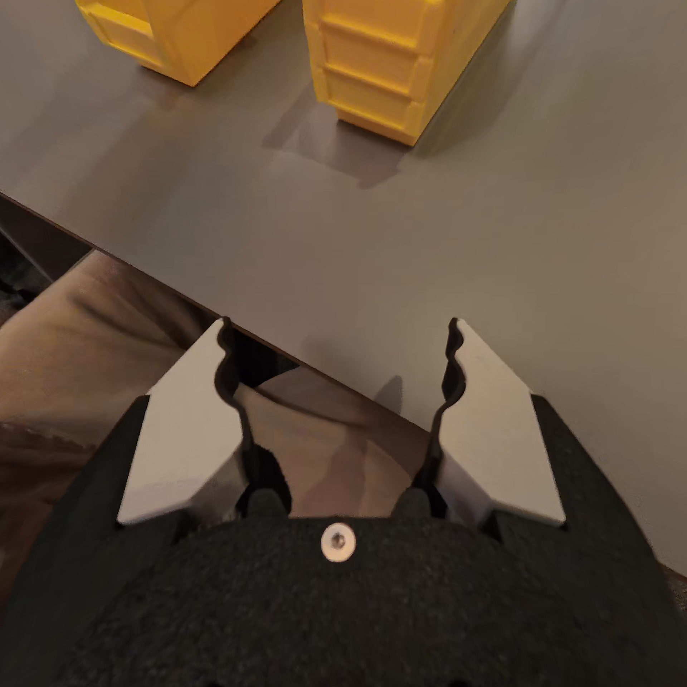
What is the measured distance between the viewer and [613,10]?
0.30m

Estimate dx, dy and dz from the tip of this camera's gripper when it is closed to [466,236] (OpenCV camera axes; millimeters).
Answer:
(100, -71, 80)

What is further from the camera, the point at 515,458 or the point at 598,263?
the point at 598,263

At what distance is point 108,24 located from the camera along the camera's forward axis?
26.4cm

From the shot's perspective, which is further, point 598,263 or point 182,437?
point 598,263

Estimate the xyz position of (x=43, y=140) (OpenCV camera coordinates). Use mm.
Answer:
(-302, -205, 290)

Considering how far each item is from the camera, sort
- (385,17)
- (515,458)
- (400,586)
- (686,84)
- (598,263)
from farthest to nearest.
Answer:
(686,84) → (598,263) → (385,17) → (515,458) → (400,586)

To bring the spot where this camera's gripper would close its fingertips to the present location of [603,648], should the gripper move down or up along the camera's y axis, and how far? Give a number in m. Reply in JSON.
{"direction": "down", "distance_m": 0.059}

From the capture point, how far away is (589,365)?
0.20 meters

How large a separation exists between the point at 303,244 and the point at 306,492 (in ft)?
0.66

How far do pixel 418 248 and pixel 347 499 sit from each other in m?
0.21

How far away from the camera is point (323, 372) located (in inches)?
8.15

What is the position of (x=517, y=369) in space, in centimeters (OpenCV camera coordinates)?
(12.1, 1.8, 20.0)

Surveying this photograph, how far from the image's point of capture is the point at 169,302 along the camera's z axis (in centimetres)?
32.3

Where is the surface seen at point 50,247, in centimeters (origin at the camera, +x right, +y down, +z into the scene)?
(-54.7, -17.9, 53.9)

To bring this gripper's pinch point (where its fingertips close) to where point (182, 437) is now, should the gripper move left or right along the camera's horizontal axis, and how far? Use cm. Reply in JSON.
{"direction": "left", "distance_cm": 4.0}

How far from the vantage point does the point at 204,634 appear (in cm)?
4.0

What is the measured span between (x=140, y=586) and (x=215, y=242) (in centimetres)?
24.8

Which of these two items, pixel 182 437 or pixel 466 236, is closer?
pixel 182 437

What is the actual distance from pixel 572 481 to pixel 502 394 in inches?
1.06

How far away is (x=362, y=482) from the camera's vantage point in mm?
232

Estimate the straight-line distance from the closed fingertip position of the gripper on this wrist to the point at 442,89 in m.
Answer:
0.23

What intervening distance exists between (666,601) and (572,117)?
0.36 m

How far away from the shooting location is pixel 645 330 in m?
0.20

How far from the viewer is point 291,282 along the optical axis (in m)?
0.23

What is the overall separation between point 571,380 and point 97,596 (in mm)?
245

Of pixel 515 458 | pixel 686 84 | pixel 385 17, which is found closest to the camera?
pixel 515 458
